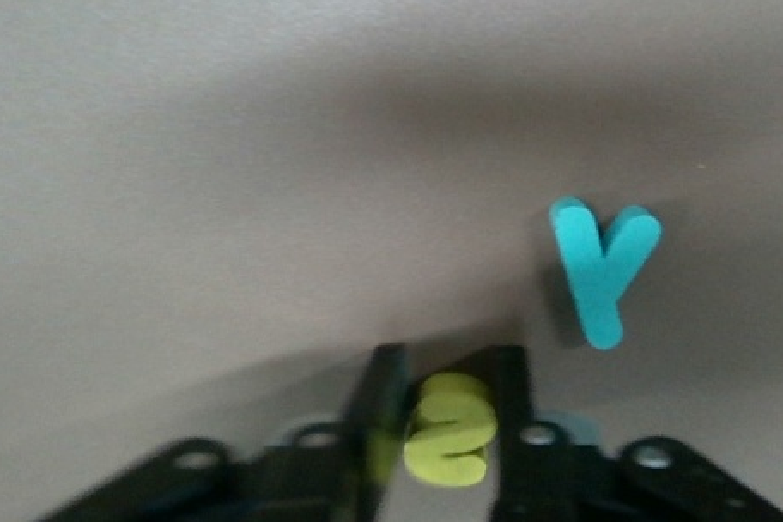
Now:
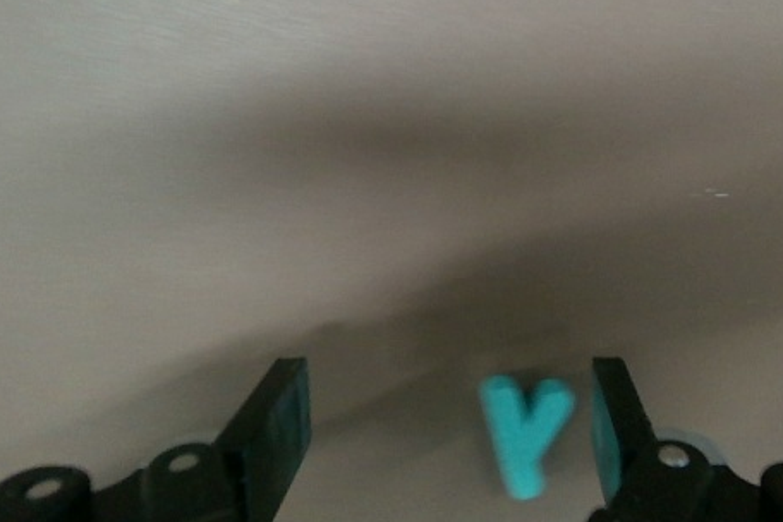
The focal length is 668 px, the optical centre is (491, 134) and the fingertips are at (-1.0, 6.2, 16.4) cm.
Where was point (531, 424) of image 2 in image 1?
[610, 258]
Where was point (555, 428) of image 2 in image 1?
[638, 263]
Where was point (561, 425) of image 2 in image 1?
[645, 259]
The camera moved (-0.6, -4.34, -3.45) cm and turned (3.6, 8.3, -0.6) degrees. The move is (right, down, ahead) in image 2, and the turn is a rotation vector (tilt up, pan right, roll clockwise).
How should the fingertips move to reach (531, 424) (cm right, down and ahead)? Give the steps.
Same point in image 1: (610, 258)
Lens distortion: small
With the camera's turn undone = (610, 258) rotated by (-3.6, -8.3, 0.6) degrees = (511, 301)
Shift in y = 301 − 424 = -123 px
Pixels from centre = 301 − 134 = 167 px
Depth = (focal length × move down − pixels from centre × move ahead) / shift = (668 × (-4.34) − 167 × (-3.45)) / (-123) = (-2899.12 − (-576.15)) / (-123) = -2322.97 / (-123) = 18.9 cm
Right of the camera = (x − centre x) × depth / focal length = (531 − 491) × 18.9 / 668 = 1.1 cm
Down from the camera = (y − centre y) × depth / focal length = (424 − 134) × 18.9 / 668 = 8.2 cm
Offset = (right, down, depth) − fingertips = (1.1, 8.2, 18.9) − (-1.0, 6.2, 16.4) = (2.1, 2.0, 2.5) cm
Would the fingertips close on that exact spot? no
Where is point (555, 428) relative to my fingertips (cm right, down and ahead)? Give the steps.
Same point in image 1: (638, 263)
Lens distortion: small
With the camera's turn undone = (638, 263) rotated by (-3.6, -8.3, 0.6) degrees = (539, 305)
Shift in y = 305 − 428 = -123 px
Pixels from centre = 305 − 134 = 171 px
Depth = (focal length × move down − pixels from centre × move ahead) / shift = (668 × (-4.34) − 171 × (-3.45)) / (-123) = (-2899.12 − (-589.95)) / (-123) = -2309.17 / (-123) = 18.8 cm
Right of the camera = (x − centre x) × depth / focal length = (555 − 491) × 18.8 / 668 = 1.8 cm
Down from the camera = (y − centre y) × depth / focal length = (428 − 134) × 18.8 / 668 = 8.3 cm
Offset = (right, down, depth) − fingertips = (1.8, 8.3, 18.8) − (-1.0, 6.2, 16.4) = (2.8, 2.1, 2.4) cm
Would the fingertips close on that exact spot? no
